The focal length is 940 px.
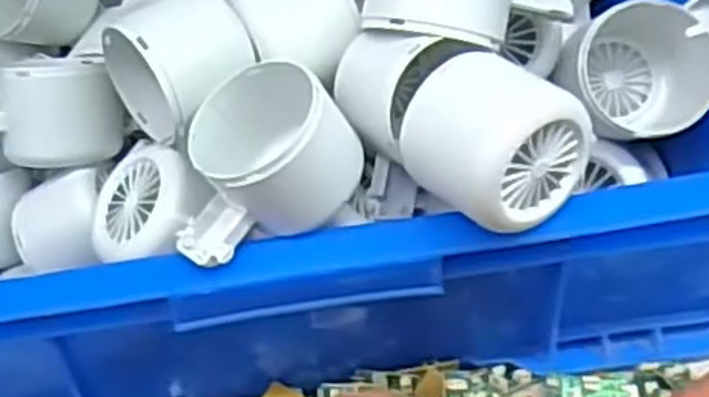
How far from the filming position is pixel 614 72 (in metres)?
0.46

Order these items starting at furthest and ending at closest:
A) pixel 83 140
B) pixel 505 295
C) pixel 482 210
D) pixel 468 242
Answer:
pixel 505 295 → pixel 83 140 → pixel 468 242 → pixel 482 210

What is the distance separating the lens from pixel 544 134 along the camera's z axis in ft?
1.14

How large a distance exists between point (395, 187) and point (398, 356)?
104 millimetres

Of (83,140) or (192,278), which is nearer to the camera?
(192,278)

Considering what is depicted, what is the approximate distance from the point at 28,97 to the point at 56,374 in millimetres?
125

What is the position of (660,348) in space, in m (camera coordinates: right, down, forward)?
(0.141, 0.070, 0.469)

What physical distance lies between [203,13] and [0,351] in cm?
17.1

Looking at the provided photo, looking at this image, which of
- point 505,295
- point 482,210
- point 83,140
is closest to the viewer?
point 482,210

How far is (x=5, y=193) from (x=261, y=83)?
15.2 centimetres

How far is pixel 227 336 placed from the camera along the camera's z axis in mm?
468

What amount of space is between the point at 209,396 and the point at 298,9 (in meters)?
0.20

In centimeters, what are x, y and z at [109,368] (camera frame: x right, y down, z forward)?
(-11.5, 8.0, 43.8)

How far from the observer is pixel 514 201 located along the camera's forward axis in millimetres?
356

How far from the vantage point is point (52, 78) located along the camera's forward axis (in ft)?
1.35

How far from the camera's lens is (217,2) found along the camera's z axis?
1.283 feet

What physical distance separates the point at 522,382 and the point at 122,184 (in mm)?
209

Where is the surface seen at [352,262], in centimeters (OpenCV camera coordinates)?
(-0.1, 2.5, 37.8)

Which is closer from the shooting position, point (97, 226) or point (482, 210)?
point (482, 210)

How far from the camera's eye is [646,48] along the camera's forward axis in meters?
0.46

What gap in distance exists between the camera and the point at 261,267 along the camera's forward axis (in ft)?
1.22

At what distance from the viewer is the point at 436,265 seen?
382 millimetres
